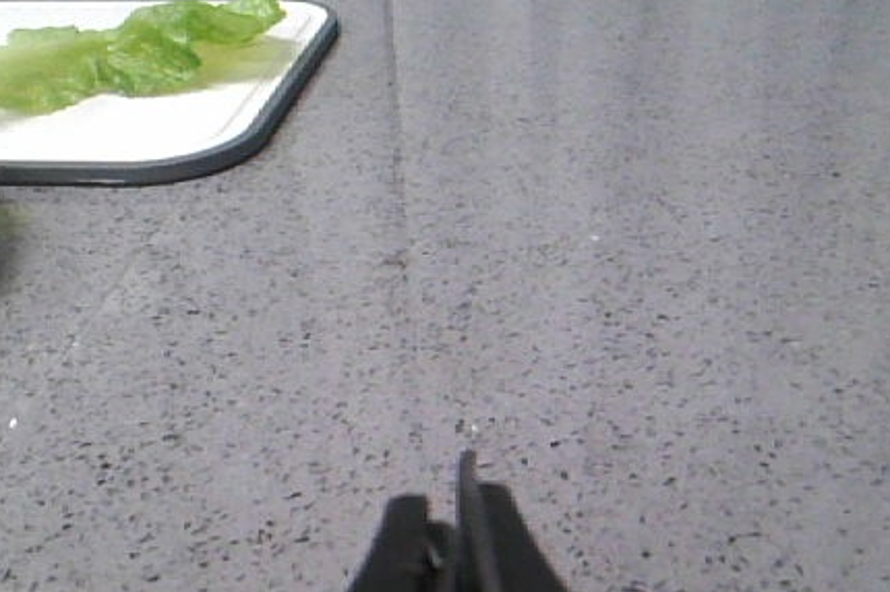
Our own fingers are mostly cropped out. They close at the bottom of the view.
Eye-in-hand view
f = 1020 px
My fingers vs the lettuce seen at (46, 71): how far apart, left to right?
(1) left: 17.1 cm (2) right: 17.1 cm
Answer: 1
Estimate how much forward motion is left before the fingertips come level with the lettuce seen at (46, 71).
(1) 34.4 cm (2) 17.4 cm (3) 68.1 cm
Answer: 1
